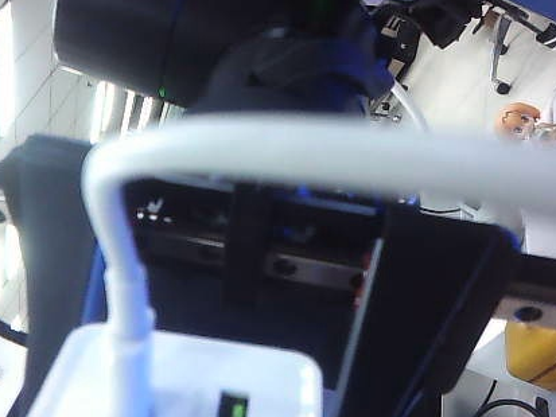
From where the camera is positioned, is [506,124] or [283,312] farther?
[506,124]

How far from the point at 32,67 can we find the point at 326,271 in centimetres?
410.6

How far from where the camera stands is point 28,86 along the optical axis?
3837 millimetres

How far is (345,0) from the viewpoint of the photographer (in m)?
0.216

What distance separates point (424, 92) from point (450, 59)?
0.958 feet

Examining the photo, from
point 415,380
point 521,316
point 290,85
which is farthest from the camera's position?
point 290,85

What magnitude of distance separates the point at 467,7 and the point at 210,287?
2.849 m

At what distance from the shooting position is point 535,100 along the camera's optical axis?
8.379 feet

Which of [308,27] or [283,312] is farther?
[308,27]

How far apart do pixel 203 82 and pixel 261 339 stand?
0.097m

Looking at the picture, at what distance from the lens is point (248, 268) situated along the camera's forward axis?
15.6 centimetres

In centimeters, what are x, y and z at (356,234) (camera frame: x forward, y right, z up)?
(15.4, 1.9, -0.7)

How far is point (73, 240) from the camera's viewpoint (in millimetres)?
132

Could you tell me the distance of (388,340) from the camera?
4.79 inches

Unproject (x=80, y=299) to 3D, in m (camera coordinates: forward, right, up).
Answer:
(0.127, -0.042, -0.019)

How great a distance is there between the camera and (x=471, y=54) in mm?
3501

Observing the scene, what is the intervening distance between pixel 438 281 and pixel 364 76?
0.097m

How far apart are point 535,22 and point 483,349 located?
2473 millimetres

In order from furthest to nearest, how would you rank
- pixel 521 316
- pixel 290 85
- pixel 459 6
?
pixel 459 6 > pixel 290 85 > pixel 521 316

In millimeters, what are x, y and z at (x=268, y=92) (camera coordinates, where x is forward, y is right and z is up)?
(172, -3, 33)

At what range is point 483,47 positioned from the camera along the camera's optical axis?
3350 millimetres

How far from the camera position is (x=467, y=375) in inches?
28.72

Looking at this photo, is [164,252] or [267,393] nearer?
[267,393]
